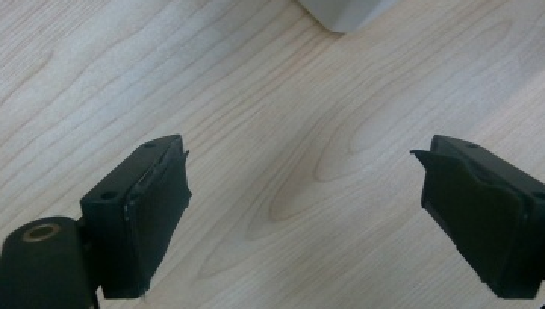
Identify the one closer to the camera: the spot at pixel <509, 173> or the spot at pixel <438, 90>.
The spot at pixel <509, 173>.
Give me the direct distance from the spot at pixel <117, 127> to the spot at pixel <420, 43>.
About 0.159 m.
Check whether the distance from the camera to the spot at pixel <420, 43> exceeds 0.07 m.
Yes.
